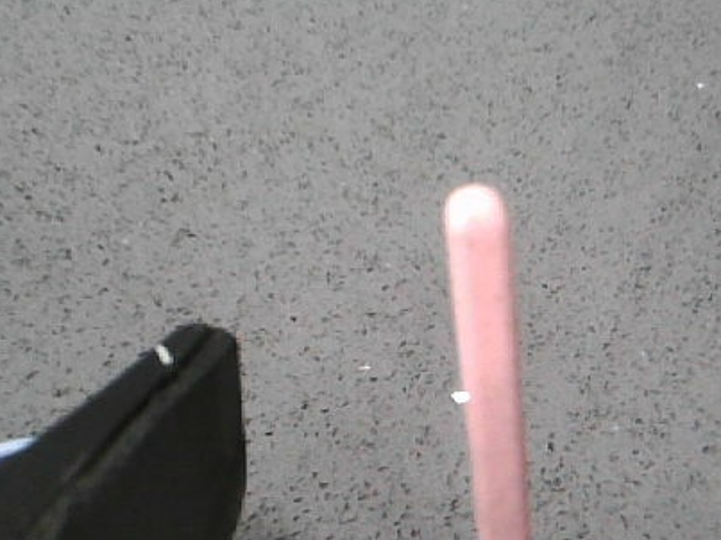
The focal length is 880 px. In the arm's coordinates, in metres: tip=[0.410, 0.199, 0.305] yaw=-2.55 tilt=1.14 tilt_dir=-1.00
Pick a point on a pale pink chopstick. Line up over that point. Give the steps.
Pale pink chopstick: at (476, 227)
Where the gripper would land: (496, 382)
Gap right in the picture ≈ -0.003 m
Gap up in the picture ≈ 0.004 m
Picture right, in the arm's axes = (cos(yaw), sin(yaw)) = (cos(-2.55), sin(-2.55)) = (-0.830, -0.558)
Picture up, in the arm's axes = (-sin(yaw), cos(yaw)) = (0.558, -0.830)
Move = gap right × picture right + gap up × picture up = -0.003 × (-0.830, -0.558) + 0.004 × (0.558, -0.830) = (0.005, -0.002) m
Goal = tip + move = (0.410, 0.199) + (0.005, -0.002) = (0.415, 0.197) m
Distance to move = √(0.005² + (-0.002)²) = 0.005 m
Lined up before the move (within 0.02 m)? 0.005 < 0.02, so yes
